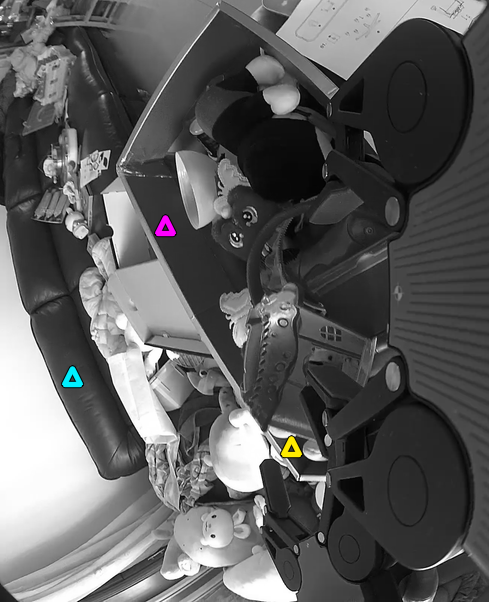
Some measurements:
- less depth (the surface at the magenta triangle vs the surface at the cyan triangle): The surface at the magenta triangle
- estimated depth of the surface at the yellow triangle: 318 mm
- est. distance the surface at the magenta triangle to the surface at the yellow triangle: 329 mm
